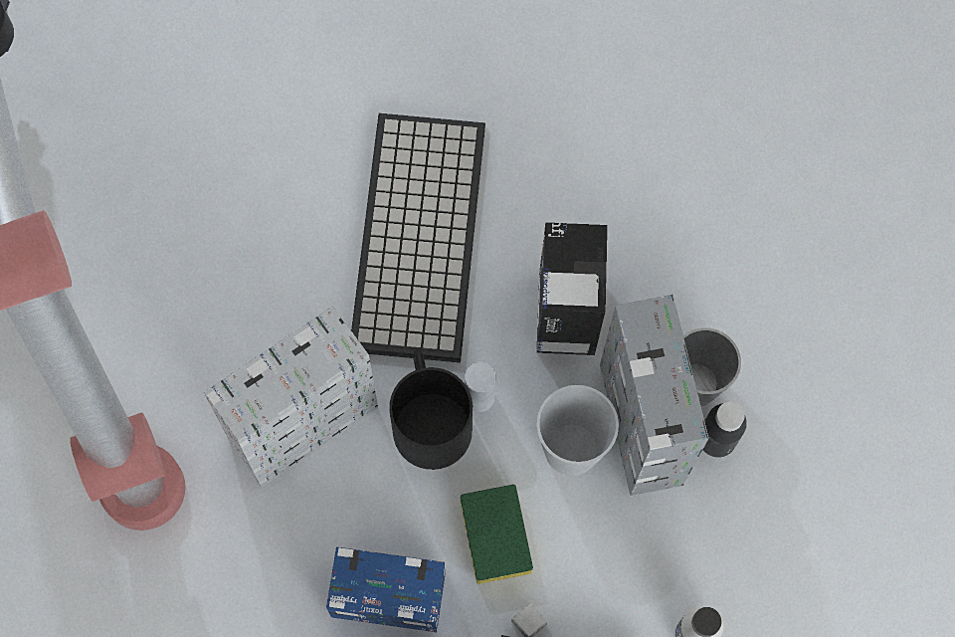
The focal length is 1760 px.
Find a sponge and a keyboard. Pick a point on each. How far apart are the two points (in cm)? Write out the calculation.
Sponge: at (495, 533), depth ≈ 195.2 cm
Keyboard: at (418, 237), depth ≈ 207.6 cm
Difference in the image plane ≈ 34.7 cm
Depth difference = 207.6 - 195.2 = 12.4 cm
Distance = √(difference in the image plane² + depth difference²) = √(34.7² + 12.4²) = 36.8 cm
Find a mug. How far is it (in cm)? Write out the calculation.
Pixel: (431, 416)
Edges: (409, 461), (452, 373)
Size in pixels = √((452 - 409)² + (461 - 373)²) = 98 px
True size ≈ 11.2 cm
Depth = focal length · true size / size in pixels = 1760 · 11.2 / 98 = 201.1 cm
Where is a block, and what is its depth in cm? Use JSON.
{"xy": [529, 621], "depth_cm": 192.7}
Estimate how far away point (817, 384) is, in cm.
203.8
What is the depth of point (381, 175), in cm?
209.8
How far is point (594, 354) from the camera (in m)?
2.044
